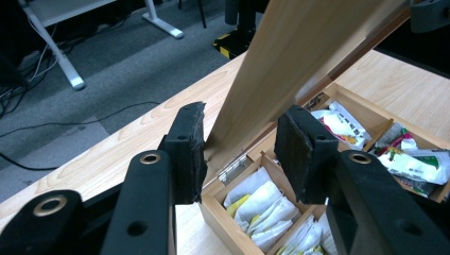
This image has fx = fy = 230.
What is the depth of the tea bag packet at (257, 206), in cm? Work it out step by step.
Actual size ≈ 1.9 cm
Opposite edges: (249, 198), (263, 211)
Size in pixels = √((263 - 249)² + (211 - 198)²) = 19 px
Depth = focal length × actual size / size in pixels = 230 × 1.9 / 19 = 23.0 cm
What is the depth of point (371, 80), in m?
0.408
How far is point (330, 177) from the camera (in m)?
0.077
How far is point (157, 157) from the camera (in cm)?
7.5
